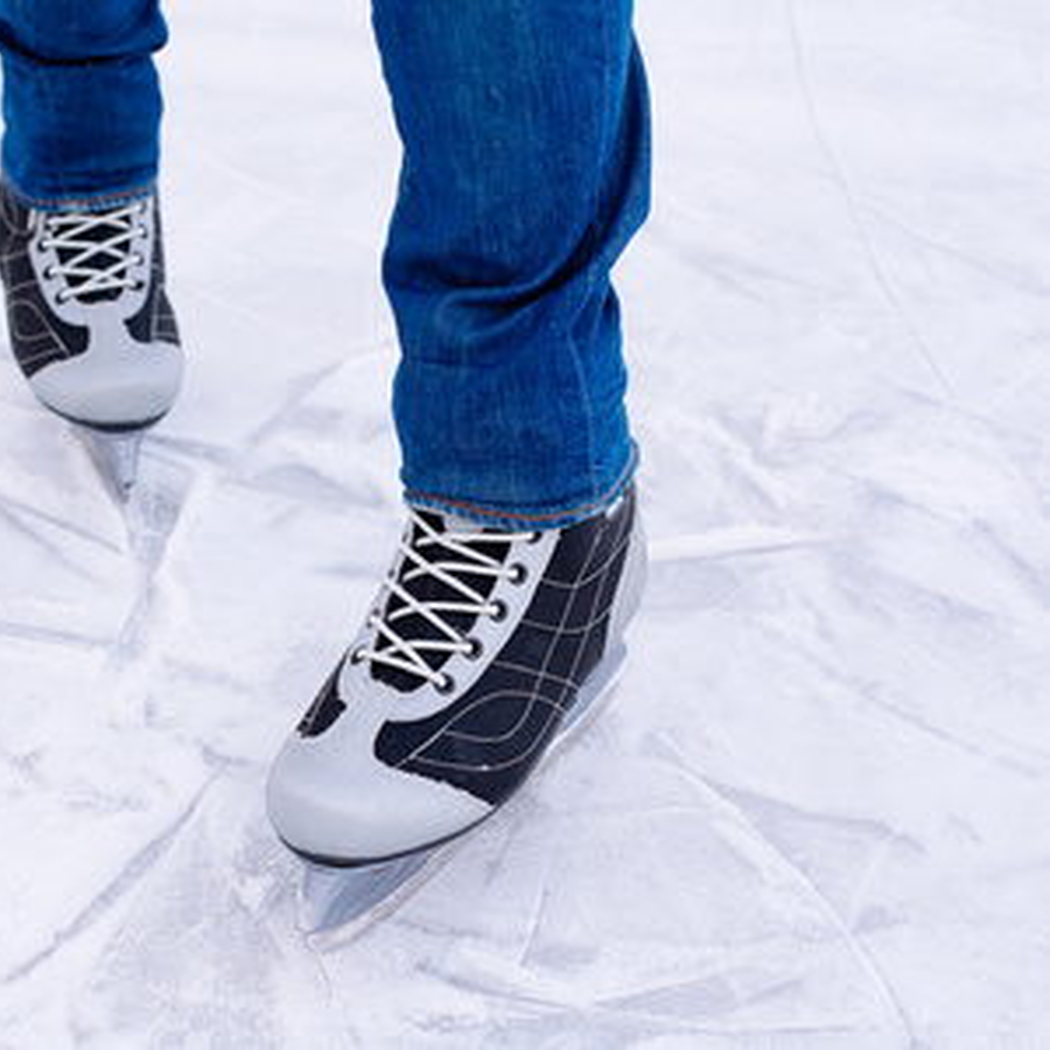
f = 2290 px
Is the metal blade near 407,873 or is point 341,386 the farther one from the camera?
point 341,386
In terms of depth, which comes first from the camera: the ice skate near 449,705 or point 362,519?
the ice skate near 449,705
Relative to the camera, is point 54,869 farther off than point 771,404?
no
